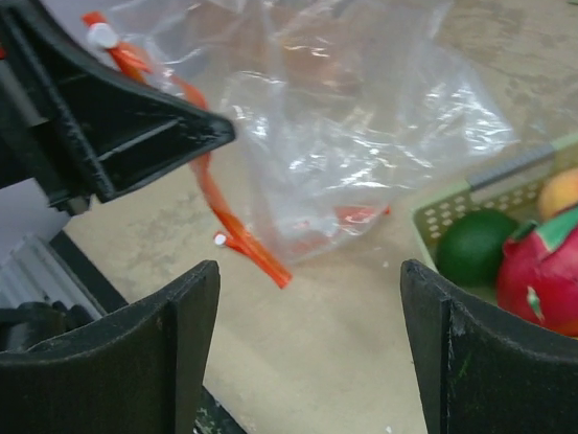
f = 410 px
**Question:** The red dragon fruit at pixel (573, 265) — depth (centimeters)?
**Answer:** Its depth is about 27.6 centimeters.

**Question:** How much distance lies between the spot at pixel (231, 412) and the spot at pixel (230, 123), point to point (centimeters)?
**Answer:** Looks like 33.0 centimeters.

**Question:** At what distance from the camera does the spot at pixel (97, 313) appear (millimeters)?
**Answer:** Roughly 572 millimeters.

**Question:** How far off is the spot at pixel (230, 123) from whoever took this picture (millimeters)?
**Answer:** Depth: 250 millimeters.

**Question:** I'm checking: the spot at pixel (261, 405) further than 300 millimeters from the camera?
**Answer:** yes

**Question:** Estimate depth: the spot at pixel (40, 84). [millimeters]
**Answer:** The depth is 192 millimeters.

